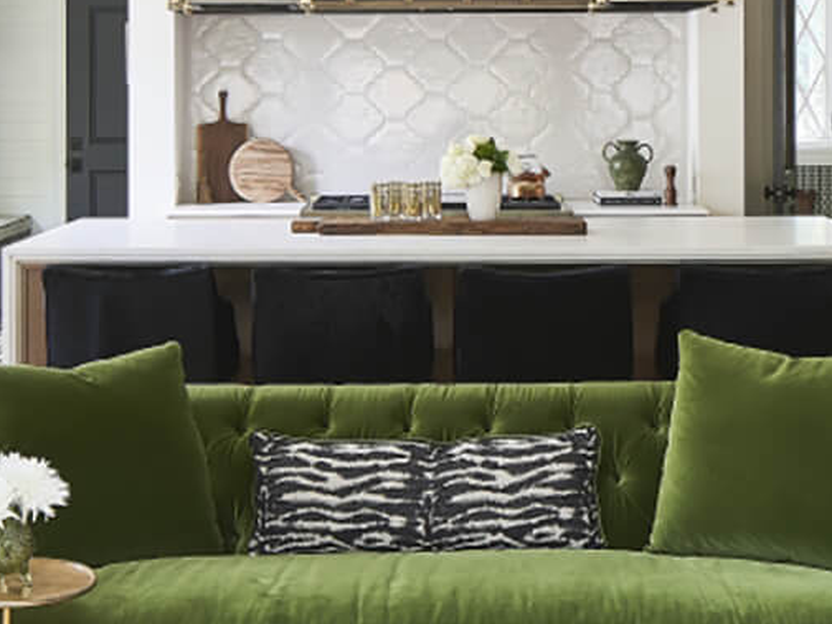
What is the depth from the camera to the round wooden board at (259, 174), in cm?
777.7
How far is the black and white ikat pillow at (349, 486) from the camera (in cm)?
361.7
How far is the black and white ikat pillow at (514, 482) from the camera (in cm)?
362.5
